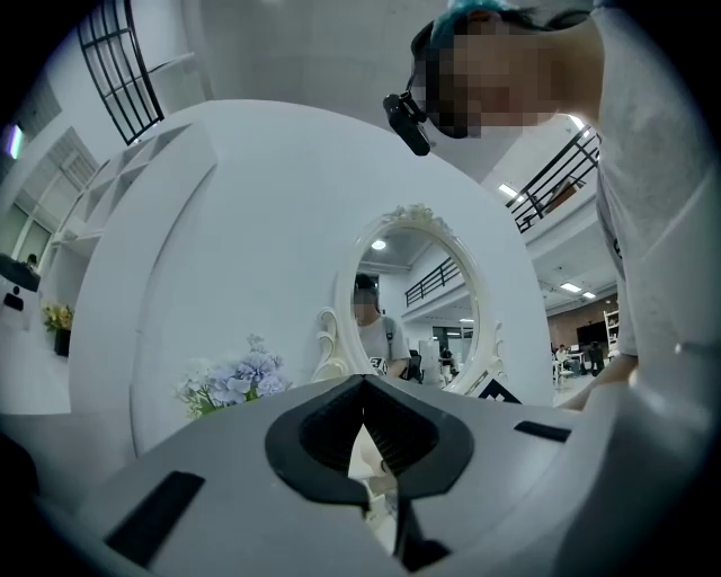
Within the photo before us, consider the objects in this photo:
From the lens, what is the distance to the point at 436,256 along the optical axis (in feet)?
2.025

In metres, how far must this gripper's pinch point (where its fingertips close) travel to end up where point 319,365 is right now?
0.331

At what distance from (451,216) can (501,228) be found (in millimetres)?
428

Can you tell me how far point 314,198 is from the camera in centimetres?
53.7

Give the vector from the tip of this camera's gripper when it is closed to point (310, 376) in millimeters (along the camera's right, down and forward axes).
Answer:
(-135, 162, 278)

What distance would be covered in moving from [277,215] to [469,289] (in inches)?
28.76

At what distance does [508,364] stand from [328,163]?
111.9 cm

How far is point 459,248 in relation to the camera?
0.592 metres

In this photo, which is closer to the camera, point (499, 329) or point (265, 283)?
point (265, 283)

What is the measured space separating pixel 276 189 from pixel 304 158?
8.61 inches

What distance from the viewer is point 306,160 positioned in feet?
1.920

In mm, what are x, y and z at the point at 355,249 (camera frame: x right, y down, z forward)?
(-16, -121, 485)

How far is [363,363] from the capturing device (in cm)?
40.6

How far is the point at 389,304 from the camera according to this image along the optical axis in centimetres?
53.4

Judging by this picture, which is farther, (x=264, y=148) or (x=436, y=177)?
(x=436, y=177)

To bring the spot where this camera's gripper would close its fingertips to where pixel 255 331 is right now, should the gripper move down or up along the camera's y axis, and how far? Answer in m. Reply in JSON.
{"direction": "down", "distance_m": 0.055}

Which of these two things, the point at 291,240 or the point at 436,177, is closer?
the point at 291,240

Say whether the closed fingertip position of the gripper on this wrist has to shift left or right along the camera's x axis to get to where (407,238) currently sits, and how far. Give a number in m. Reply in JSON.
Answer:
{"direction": "right", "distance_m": 0.156}

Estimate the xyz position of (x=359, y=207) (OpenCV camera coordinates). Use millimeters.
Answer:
(-4, -294, 562)

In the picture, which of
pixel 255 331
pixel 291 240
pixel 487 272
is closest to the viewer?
pixel 255 331

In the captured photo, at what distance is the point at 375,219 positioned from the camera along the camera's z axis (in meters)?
0.530

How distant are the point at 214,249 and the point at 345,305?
453mm

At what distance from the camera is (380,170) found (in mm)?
651

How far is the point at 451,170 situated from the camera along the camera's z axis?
815 millimetres

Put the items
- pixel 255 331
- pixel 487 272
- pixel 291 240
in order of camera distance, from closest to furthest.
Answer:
pixel 255 331 < pixel 291 240 < pixel 487 272

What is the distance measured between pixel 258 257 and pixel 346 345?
0.356m

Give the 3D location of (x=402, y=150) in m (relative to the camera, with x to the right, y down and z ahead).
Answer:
(0.227, -0.769, 0.754)
